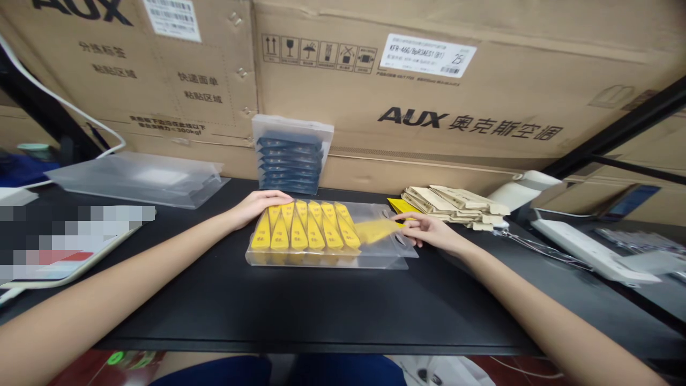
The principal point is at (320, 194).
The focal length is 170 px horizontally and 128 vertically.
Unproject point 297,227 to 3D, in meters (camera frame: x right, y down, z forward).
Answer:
(-0.036, 0.070, 0.269)

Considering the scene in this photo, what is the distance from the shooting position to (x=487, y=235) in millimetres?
411

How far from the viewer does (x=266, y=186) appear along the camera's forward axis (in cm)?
42.4

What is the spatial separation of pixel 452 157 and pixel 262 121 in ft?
1.42

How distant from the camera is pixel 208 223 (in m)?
0.25

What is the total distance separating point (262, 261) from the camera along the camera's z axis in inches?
9.71

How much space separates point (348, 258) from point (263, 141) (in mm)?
313

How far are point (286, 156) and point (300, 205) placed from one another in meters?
0.14

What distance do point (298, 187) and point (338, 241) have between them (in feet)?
0.74

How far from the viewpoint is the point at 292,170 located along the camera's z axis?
38.2 centimetres

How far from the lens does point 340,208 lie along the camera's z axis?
32.5cm

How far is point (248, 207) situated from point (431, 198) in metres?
0.42

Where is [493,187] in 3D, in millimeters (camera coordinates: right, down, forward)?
(497, -24, 486)

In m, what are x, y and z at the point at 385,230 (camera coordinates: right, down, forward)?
(0.118, 0.089, 0.309)

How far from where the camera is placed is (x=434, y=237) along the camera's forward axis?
0.30m

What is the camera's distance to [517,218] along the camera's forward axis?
19.23 inches

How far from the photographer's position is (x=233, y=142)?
38.5 cm
